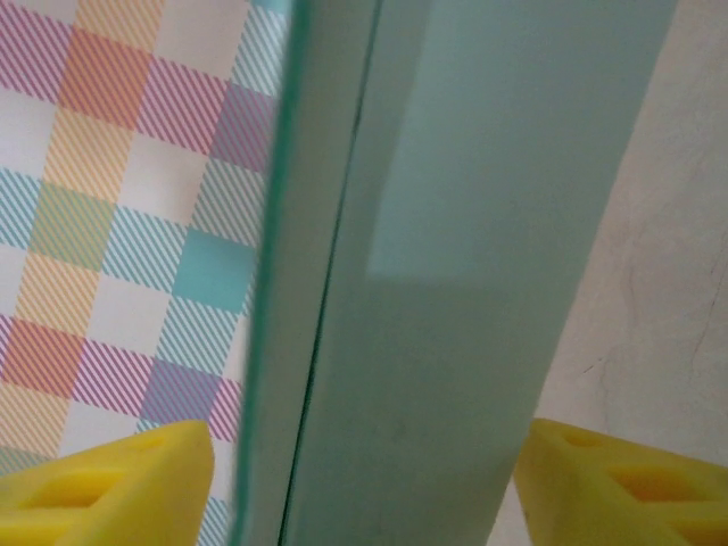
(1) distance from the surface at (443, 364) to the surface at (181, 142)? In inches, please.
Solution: About 20.8 inches.
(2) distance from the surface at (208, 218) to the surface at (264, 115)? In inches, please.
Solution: About 5.5 inches.
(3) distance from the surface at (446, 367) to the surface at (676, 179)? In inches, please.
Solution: About 10.6 inches.
